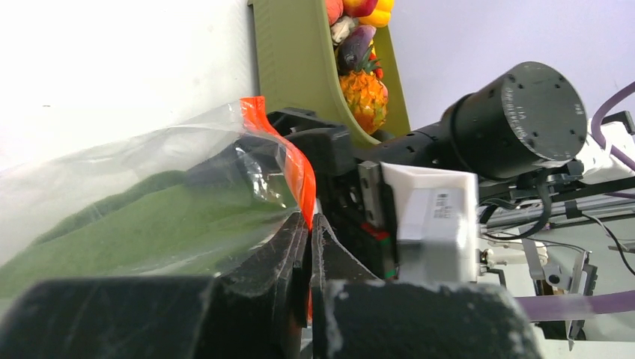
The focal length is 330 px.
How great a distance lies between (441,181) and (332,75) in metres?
0.30

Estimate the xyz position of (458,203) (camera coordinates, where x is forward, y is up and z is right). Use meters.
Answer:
(0.135, -0.009, 0.057)

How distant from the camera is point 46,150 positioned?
0.922 ft

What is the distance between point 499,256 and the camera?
155.7 centimetres

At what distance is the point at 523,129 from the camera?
0.559ft

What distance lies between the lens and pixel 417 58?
75.4 centimetres

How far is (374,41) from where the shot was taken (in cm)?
68.5

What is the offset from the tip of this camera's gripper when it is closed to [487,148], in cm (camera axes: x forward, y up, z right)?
(3.8, 3.7, 10.1)

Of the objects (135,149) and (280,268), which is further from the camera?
(135,149)

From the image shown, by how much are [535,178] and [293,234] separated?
208 millimetres

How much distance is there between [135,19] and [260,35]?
0.19 meters

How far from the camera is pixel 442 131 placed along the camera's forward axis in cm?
22.2

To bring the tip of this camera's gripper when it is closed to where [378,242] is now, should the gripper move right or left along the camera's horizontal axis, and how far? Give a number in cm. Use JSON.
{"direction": "right", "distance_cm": 3.6}

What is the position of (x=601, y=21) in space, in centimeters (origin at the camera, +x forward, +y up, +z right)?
(62.2, 31.3, 54.0)

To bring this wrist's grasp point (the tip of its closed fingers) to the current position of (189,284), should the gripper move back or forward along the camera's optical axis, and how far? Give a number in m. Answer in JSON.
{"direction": "back", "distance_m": 0.116}

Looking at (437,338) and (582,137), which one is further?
(582,137)

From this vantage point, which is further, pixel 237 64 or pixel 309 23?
pixel 237 64

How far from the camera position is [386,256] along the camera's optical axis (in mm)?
181

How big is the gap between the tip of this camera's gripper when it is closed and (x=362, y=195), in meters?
0.05

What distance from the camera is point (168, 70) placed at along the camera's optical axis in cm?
40.6

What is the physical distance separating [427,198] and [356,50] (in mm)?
431

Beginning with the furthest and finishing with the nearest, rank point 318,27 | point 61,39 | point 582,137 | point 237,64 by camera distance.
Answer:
point 237,64
point 318,27
point 61,39
point 582,137

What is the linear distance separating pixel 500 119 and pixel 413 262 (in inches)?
3.97

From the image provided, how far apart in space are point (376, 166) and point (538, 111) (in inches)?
3.72

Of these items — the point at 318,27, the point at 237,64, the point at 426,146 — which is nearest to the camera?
the point at 426,146

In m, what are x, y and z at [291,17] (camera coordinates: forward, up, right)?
(0.480, 0.246, -0.045)

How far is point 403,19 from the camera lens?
72.3 centimetres
